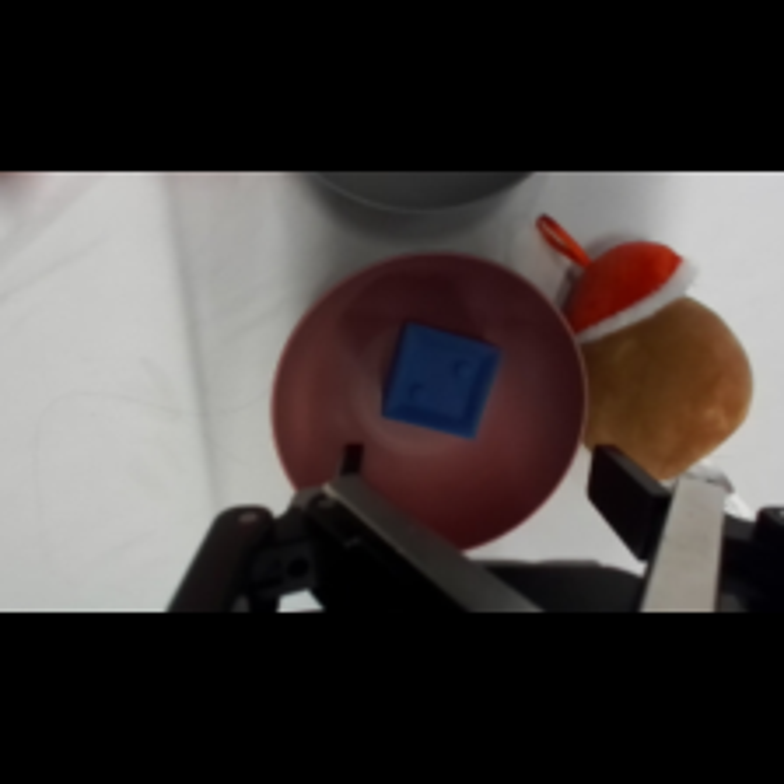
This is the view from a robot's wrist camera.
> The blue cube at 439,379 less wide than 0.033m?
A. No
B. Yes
A. No
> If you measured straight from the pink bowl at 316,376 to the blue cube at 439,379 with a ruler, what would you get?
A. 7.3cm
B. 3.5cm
A. 7.3cm
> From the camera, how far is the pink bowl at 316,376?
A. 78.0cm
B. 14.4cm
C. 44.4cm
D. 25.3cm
D. 25.3cm
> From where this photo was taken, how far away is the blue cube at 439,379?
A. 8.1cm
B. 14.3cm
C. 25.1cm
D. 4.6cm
C. 25.1cm
